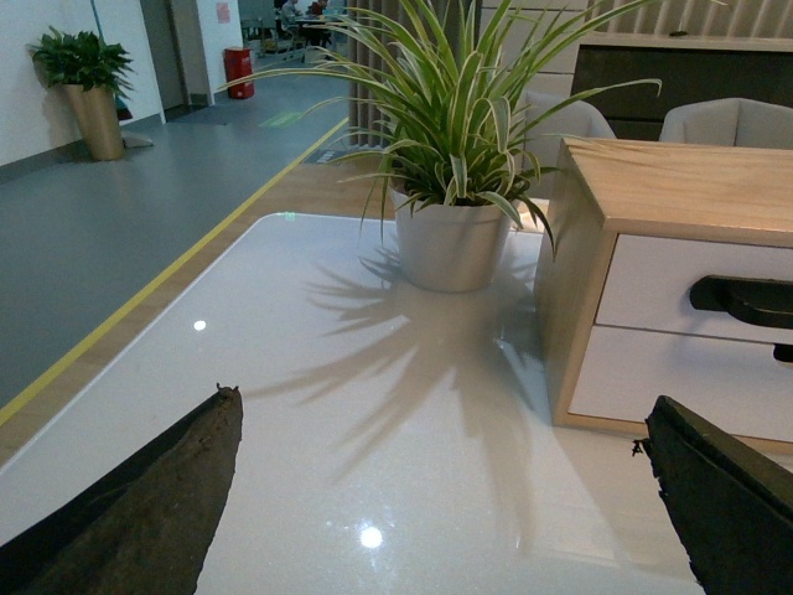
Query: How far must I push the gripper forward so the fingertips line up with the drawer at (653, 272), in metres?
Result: 0.255 metres ahead.
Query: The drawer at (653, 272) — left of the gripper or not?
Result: No.
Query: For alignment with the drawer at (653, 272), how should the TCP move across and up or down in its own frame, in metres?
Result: It's 0.186 metres right and 0.095 metres down in the gripper's frame.
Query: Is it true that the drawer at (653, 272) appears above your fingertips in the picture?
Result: Yes.
